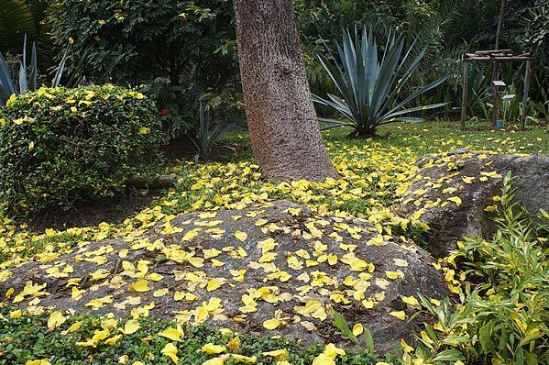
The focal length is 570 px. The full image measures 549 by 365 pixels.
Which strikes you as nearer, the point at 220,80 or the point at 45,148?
the point at 45,148

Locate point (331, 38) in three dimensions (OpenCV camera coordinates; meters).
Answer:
(1.03, -2.65, 10.66)

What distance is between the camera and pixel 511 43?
11540 millimetres

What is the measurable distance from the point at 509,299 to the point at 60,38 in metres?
5.54

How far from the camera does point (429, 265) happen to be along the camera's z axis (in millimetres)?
3230

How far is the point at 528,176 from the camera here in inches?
157

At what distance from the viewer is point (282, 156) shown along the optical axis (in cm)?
509

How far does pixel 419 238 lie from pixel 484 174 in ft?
2.43

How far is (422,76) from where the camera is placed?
34.2 ft

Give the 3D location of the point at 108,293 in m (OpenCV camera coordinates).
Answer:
(-0.81, 0.54, 2.74)

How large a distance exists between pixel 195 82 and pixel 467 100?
18.4 ft

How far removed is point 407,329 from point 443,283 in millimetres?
681

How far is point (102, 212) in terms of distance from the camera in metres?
4.61

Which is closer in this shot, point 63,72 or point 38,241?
point 38,241

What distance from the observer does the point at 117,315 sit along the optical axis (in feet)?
8.14

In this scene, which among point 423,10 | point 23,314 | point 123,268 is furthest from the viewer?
point 423,10

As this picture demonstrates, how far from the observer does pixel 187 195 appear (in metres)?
4.70

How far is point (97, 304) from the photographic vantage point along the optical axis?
255 cm

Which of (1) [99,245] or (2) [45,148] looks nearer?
(1) [99,245]

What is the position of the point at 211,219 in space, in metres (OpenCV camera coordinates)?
(-0.41, 0.24, 3.63)

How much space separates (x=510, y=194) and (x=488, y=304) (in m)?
1.74

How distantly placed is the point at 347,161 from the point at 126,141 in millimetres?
2362

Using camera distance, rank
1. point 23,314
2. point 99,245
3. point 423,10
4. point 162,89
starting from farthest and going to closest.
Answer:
point 423,10 → point 162,89 → point 99,245 → point 23,314
